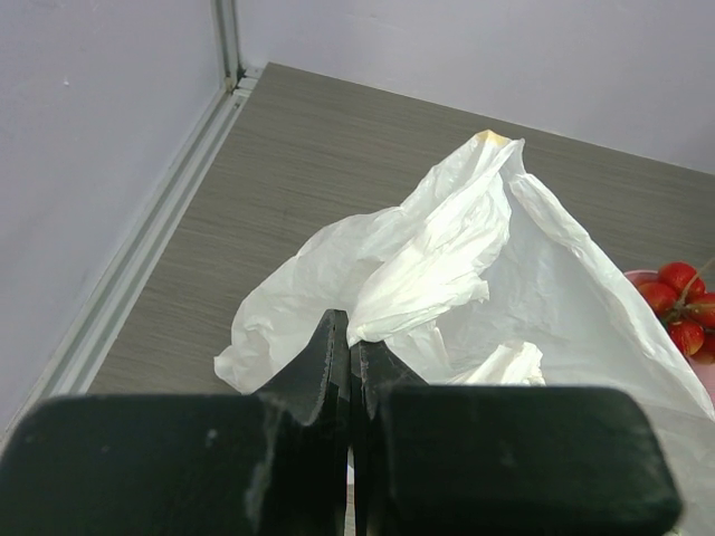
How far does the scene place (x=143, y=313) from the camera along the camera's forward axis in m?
0.445

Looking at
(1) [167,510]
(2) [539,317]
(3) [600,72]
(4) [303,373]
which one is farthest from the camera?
(3) [600,72]

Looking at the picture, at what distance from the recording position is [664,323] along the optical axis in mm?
459

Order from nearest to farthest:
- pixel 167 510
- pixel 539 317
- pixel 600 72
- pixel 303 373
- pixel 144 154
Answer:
pixel 167 510 → pixel 303 373 → pixel 539 317 → pixel 144 154 → pixel 600 72

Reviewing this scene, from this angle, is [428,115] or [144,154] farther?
[428,115]

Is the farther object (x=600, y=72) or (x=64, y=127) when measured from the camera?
(x=600, y=72)

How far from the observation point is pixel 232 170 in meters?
0.557

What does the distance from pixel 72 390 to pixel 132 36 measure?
0.366 meters

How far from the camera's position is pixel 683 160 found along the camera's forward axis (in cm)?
66.9

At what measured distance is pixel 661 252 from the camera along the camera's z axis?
580mm

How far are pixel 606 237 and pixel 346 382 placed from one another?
598 mm

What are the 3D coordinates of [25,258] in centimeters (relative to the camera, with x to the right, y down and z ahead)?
(-30.3, -1.1, 39.3)

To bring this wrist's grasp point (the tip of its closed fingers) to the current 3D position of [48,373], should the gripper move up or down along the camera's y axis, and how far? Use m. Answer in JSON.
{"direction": "down", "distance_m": 0.084}

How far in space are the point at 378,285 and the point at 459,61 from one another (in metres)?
0.598

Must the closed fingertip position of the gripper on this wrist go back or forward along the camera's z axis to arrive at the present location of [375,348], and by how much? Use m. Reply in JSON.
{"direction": "back", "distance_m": 0.041}

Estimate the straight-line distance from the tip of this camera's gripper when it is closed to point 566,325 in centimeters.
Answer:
10.6

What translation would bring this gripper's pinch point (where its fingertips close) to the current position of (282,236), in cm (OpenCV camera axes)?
(-8.6, -5.9, 36.7)

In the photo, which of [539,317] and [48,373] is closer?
[539,317]

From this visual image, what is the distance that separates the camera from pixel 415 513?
0.030 m

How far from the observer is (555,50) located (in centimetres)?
58.0

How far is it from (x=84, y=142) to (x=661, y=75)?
0.703 metres

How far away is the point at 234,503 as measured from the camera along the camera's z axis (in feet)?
0.096

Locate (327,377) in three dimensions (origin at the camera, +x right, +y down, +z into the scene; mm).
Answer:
(-6, 22, 89)

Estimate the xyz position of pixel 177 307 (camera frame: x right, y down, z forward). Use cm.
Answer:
(-18.8, 3.8, 45.4)

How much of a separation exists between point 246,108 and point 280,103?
0.051m

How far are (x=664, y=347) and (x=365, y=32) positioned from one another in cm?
58.3

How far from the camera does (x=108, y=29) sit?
1.378 feet
